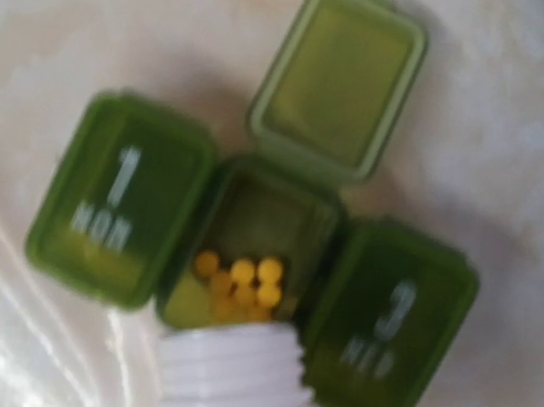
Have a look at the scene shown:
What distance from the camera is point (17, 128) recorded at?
130mm

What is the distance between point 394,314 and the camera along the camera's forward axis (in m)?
0.11

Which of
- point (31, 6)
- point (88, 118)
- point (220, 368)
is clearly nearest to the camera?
point (220, 368)

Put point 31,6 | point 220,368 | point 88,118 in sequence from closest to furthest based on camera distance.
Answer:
point 220,368 → point 88,118 → point 31,6

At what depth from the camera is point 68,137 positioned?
131mm

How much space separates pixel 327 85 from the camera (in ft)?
0.39

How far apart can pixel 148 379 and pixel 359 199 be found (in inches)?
2.68

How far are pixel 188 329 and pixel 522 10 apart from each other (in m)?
0.11

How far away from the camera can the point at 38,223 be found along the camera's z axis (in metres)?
0.11

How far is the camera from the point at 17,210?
131mm

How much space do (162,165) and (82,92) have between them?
39 millimetres

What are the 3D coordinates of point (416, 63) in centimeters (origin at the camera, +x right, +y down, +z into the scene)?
(3.1, -3.0, 11.9)

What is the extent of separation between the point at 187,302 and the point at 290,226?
30mm

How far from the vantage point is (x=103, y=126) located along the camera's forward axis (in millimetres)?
107

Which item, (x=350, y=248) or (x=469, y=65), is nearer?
(x=350, y=248)

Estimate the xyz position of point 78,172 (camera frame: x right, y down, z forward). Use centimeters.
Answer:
(-3.8, -0.6, 10.7)

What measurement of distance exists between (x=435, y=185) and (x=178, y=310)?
0.07 metres

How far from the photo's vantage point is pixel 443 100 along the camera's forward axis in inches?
5.24

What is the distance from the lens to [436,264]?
0.11 metres

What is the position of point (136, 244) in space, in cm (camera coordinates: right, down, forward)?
(-2.7, 0.8, 10.8)

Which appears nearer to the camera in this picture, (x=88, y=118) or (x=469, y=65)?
(x=88, y=118)

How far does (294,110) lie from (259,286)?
41 mm
